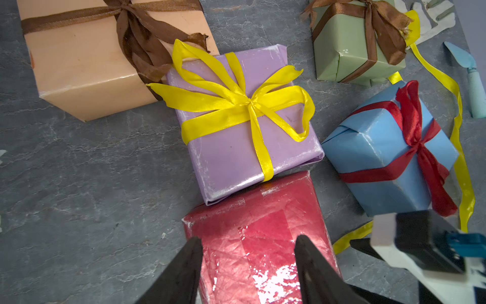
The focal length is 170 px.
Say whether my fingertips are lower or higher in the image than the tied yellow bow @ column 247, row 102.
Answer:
Lower
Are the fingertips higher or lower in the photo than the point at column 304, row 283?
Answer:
Higher
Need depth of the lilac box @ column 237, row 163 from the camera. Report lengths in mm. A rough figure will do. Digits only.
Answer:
163
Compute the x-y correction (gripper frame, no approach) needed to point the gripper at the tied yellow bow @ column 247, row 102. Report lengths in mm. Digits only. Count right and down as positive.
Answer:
2, -50
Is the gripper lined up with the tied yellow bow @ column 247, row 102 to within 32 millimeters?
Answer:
No
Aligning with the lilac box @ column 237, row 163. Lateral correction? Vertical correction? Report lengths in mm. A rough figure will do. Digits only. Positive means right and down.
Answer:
-7, -4
